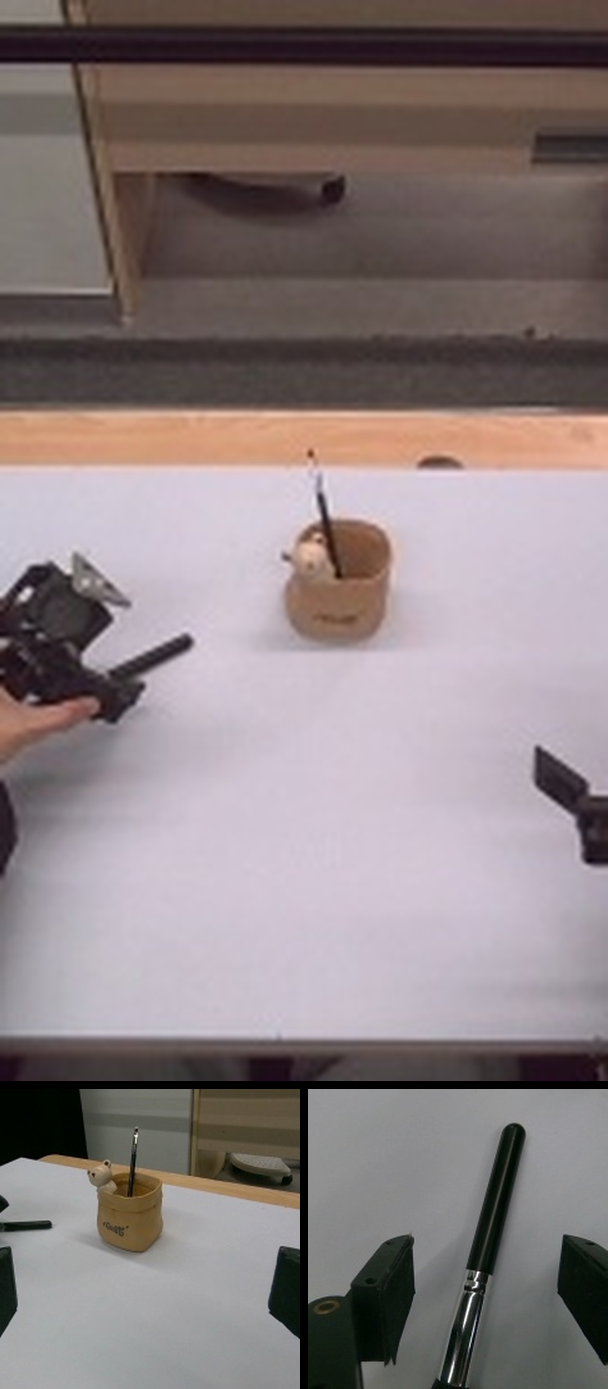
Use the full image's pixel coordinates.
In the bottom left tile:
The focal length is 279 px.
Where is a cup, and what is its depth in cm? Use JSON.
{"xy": [130, 1214], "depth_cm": 31.2}
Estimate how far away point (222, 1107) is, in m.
1.34
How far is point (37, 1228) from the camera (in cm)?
41.4
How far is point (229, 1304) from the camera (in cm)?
26.5
